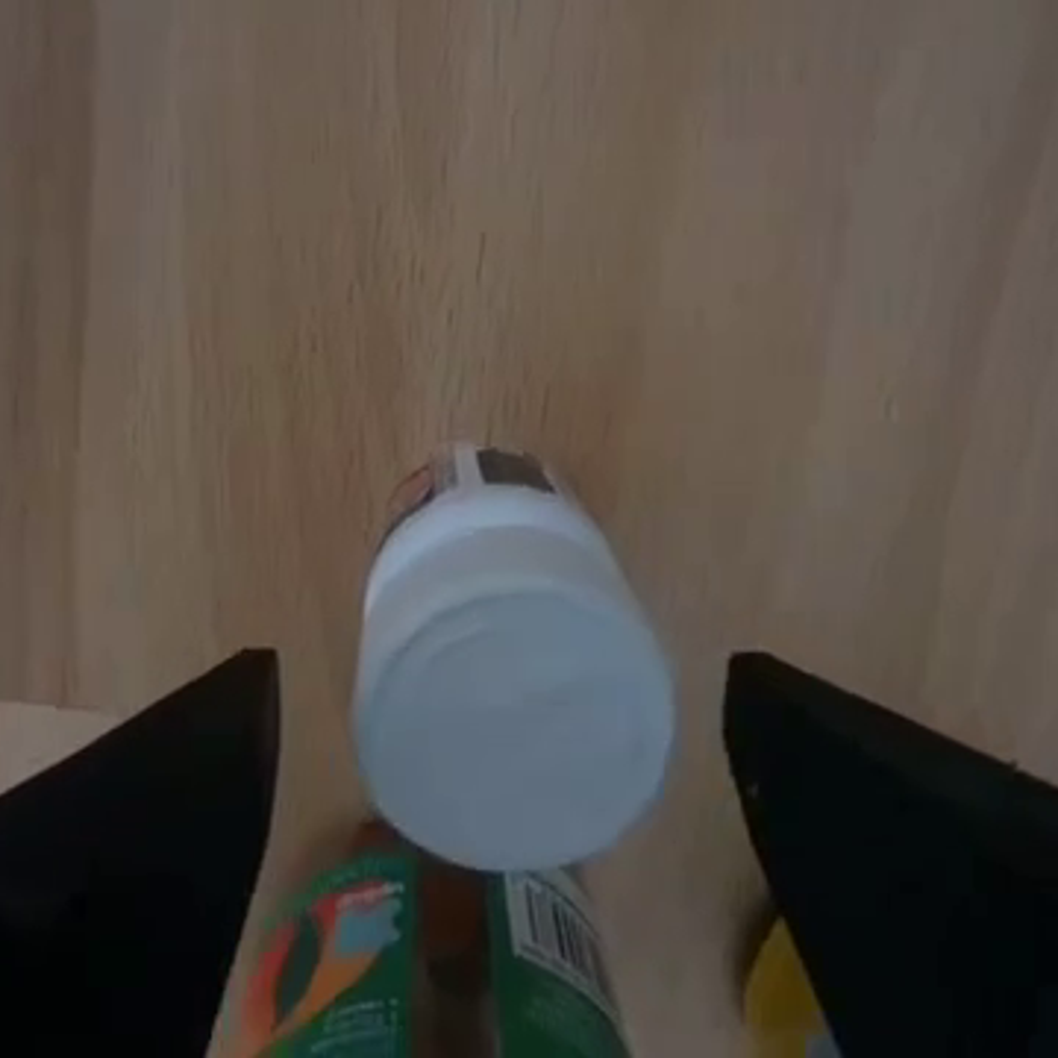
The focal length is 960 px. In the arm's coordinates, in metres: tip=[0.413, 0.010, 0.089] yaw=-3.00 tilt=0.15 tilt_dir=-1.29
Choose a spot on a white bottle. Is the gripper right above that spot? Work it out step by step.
White bottle: pixel (509, 715)
Spot straight below the gripper: (523, 704)
Gap right in the picture ≈ -0.002 m
Gap up in the picture ≈ 0.004 m
Picture right, in the arm's axes = (cos(yaw), sin(yaw)) = (cos(-3.00), sin(-3.00)) = (-0.990, -0.141)
Picture up, in the arm's axes = (-sin(yaw), cos(yaw)) = (0.141, -0.990)
Move = gap right × picture right + gap up × picture up = -0.002 × (-0.990, -0.141) + 0.004 × (0.141, -0.990) = (0.003, -0.004) m
New position = tip + move = (0.413, 0.010) + (0.003, -0.004) = (0.416, 0.006) m
Distance to move = √(0.003² + (-0.004)²) = 0.005 m
Lined up (within 0.02 m)? 0.005 < 0.02, so yes
